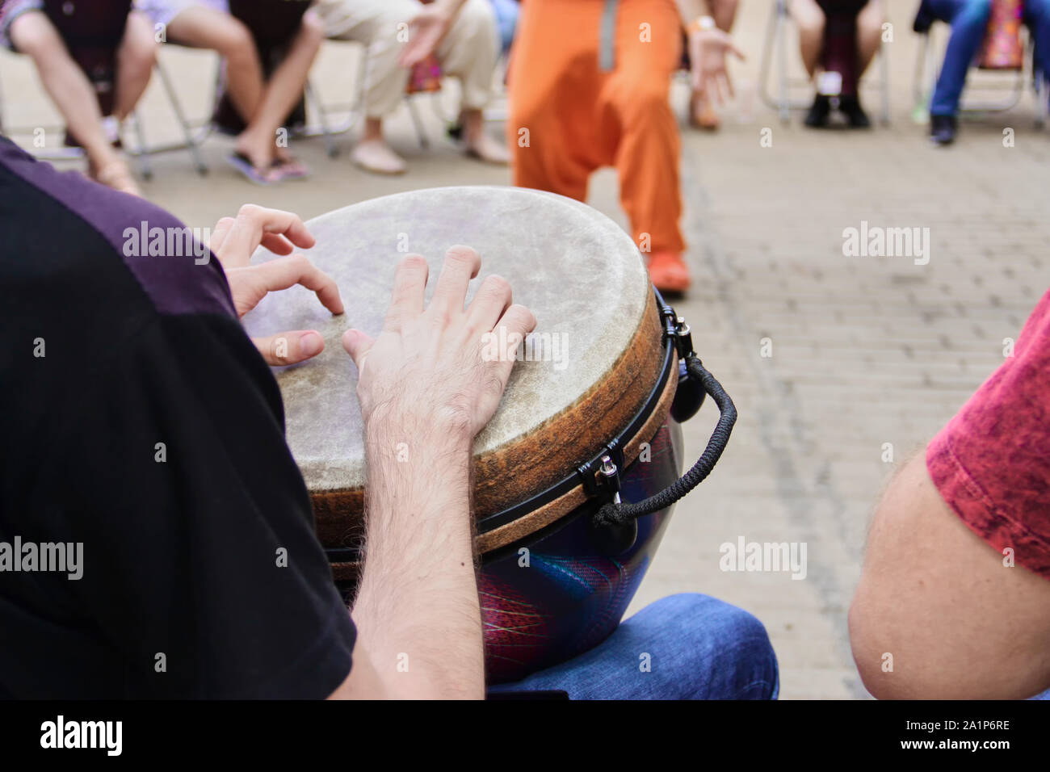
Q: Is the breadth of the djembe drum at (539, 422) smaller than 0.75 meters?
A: Yes
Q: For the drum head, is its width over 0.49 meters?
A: No
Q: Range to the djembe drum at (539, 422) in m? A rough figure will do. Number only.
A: 1.2
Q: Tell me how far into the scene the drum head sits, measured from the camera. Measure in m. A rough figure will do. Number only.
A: 1.2
